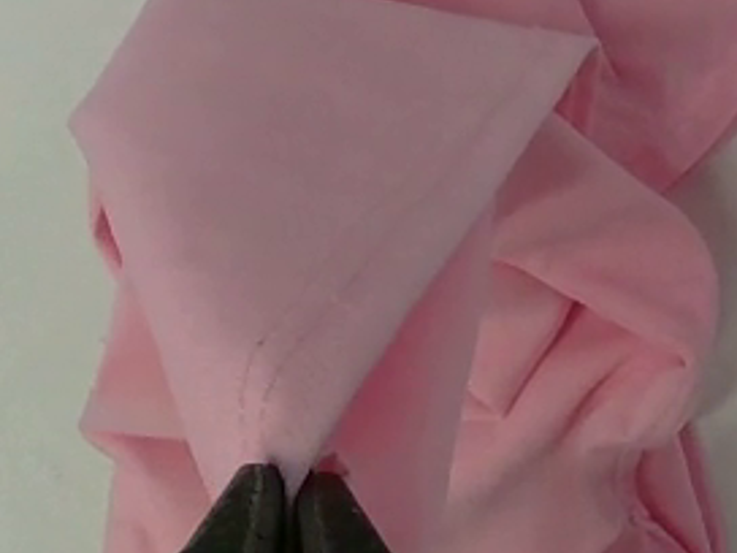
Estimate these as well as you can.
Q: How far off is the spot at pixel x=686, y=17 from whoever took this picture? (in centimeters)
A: 32.7 cm.
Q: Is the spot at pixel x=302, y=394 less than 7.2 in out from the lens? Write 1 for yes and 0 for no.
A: 1
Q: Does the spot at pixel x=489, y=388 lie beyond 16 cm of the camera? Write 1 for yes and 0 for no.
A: 1
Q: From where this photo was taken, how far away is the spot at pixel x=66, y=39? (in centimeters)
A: 44.0 cm.
